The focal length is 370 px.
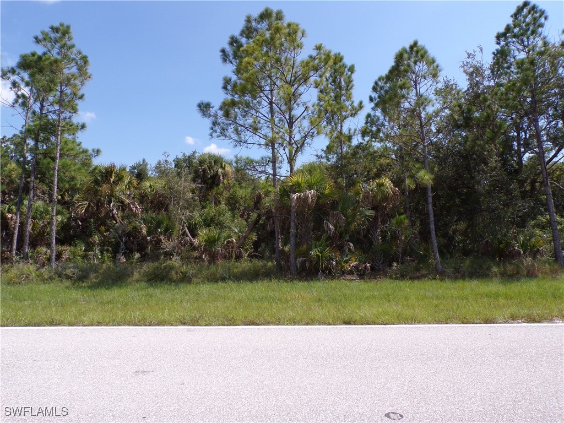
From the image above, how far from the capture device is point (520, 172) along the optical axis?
615 inches

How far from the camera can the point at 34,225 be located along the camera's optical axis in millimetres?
17516

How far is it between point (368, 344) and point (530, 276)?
939 cm

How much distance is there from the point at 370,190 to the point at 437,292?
5.44 metres

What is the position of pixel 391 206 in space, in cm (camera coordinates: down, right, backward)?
(-21, 439, -1470)

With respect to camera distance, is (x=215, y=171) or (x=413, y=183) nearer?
(x=413, y=183)

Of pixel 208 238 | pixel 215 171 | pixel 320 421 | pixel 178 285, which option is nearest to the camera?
pixel 320 421

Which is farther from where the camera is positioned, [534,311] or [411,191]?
[411,191]

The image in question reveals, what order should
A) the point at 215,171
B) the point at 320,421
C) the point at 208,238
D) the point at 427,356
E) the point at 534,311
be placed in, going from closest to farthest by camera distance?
the point at 320,421 < the point at 427,356 < the point at 534,311 < the point at 208,238 < the point at 215,171

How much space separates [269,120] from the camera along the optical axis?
47.2 feet

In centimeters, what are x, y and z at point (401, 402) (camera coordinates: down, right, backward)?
(186, 117, -357)

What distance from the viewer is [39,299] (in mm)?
10055

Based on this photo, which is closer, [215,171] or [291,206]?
[291,206]

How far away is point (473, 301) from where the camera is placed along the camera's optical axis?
337 inches

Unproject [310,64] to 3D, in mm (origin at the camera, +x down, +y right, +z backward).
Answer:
(-5788, 1136, -14375)

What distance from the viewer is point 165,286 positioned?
12.3m

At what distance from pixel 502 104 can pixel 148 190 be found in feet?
52.3

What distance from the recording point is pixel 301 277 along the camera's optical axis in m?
13.4

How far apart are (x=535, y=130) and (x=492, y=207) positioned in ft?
13.1

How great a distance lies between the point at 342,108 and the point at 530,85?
723 cm

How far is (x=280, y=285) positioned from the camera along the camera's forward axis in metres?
11.8

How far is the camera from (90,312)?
810 cm

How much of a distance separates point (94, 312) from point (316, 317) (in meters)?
4.97
